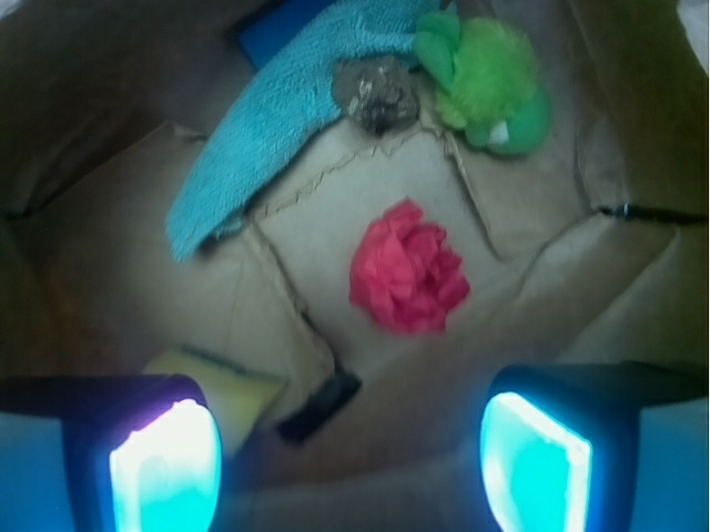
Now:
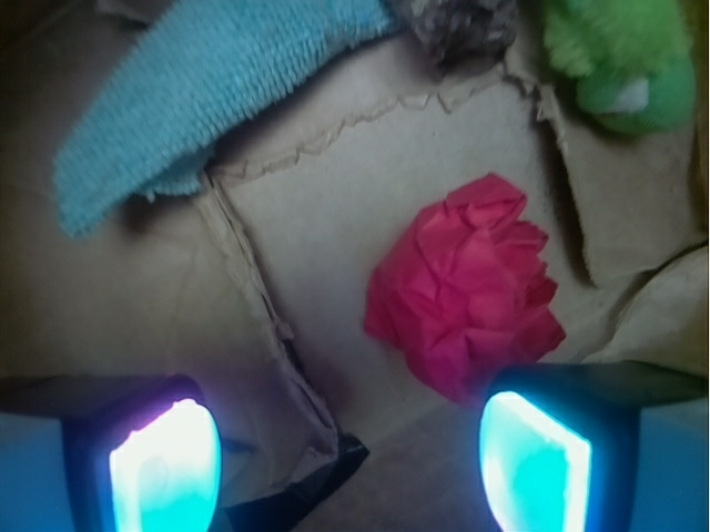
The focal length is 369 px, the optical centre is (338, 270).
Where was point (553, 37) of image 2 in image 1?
[440, 106]
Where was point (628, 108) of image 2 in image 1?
[498, 140]
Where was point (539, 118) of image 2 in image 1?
[447, 152]
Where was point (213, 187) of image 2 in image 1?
[250, 222]
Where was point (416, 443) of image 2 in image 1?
[393, 371]
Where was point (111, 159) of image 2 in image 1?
[196, 215]
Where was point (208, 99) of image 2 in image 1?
[243, 177]
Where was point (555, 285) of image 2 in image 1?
[460, 258]
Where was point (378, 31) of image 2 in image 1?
[335, 116]
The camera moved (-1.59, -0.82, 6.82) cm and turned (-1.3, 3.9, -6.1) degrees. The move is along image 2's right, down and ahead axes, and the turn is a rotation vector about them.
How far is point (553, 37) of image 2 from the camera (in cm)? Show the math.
Same point in image 1: (440, 106)
Lens distortion: too large to triangulate
Estimated depth: about 9.1 cm
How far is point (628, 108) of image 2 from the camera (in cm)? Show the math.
Same point in image 1: (498, 140)
Lens distortion: too large to triangulate
Estimated depth: about 9.5 cm
